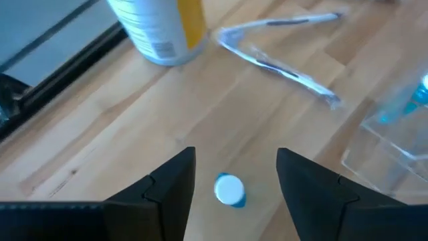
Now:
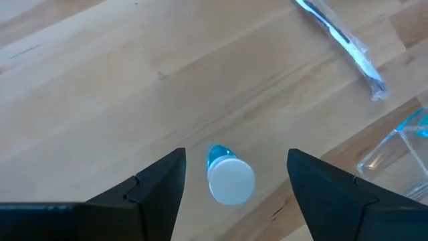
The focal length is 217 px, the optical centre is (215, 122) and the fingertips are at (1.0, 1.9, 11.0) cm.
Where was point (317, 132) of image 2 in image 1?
[299, 146]
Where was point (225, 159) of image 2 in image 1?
[226, 176]
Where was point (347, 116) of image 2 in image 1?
[318, 127]
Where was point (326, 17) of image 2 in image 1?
[276, 66]
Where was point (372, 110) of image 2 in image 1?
[336, 117]
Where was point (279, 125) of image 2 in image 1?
[267, 150]
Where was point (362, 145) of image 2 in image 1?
[339, 146]
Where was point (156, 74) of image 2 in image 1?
[174, 141]
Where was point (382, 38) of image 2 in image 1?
[322, 65]
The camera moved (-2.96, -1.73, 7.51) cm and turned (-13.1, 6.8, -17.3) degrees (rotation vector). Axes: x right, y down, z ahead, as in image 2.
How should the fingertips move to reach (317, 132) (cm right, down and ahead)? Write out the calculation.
Same point in image 1: (299, 146)
Lens distortion: small
Corrected for the turn = (299, 146) rotated by (13.1, -6.8, 17.3) degrees = (267, 116)
Shift in x = 267 - 317 = -50 px
Pixels from centre = 267 - 215 = 52 px
Depth = (focal length × move right - pixels from centre × move ahead) / shift = (217 × (-2.96) - 52 × 7.51) / (-50) = (-642.32 - 390.52) / (-50) = -1032.84 / (-50) = 20.7 cm
Right of the camera = (x - centre x) × depth / focal length = (317 - 215) × 20.7 / 217 = 9.7 cm
Down from the camera = (y - centre y) × depth / focal length = (132 - 122) × 20.7 / 217 = 1.0 cm
Offset = (right, down, depth) - fingertips = (9.7, 1.0, 20.7) - (1.0, 1.9, 11.0) = (8.7, -0.9, 9.7) cm
Between the fingers? no
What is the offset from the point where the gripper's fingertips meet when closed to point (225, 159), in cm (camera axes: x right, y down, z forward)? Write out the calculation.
Same point in image 1: (226, 176)
Lens distortion: small
Corrected for the turn = (226, 176) rotated by (13.1, -6.8, 17.3) degrees = (192, 123)
Shift in y = 123 - 159 = -36 px
Pixels from centre = 123 - 122 = 1 px
Depth = (focal length × move down - pixels from centre × move ahead) / shift = (217 × (-1.73) - 1 × 7.51) / (-36) = (-375.41 - 7.51) / (-36) = -382.92 / (-36) = 10.6 cm
Right of the camera = (x - centre x) × depth / focal length = (225 - 215) × 10.6 / 217 = 0.5 cm
Down from the camera = (y - centre y) × depth / focal length = (159 - 122) × 10.6 / 217 = 1.8 cm
Offset = (right, down, depth) - fingertips = (0.5, 1.8, 10.6) - (1.0, 1.9, 11.0) = (-0.5, -0.1, -0.4) cm
Between the fingers? yes
